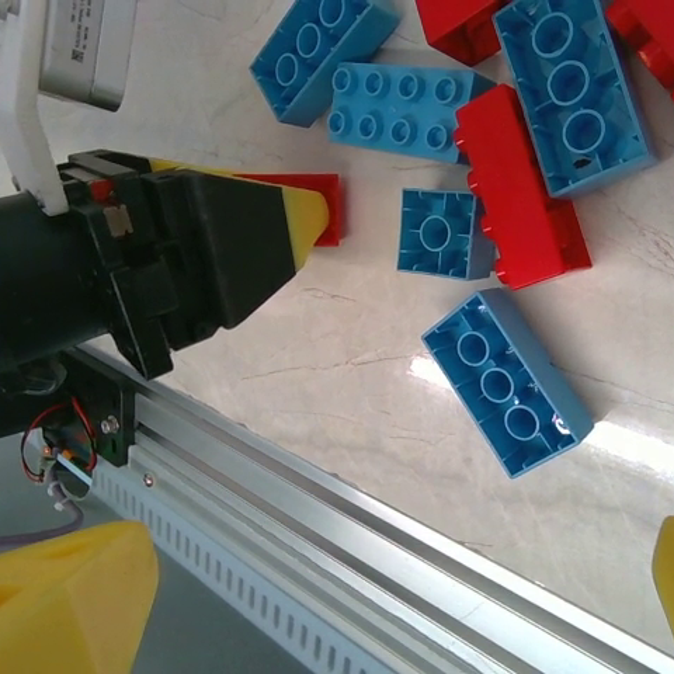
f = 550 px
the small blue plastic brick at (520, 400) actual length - 6.4 centimetres
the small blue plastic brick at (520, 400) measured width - 3.5 centimetres
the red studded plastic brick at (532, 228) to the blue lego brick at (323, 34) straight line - 12.3 centimetres
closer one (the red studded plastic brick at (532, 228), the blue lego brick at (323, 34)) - the red studded plastic brick
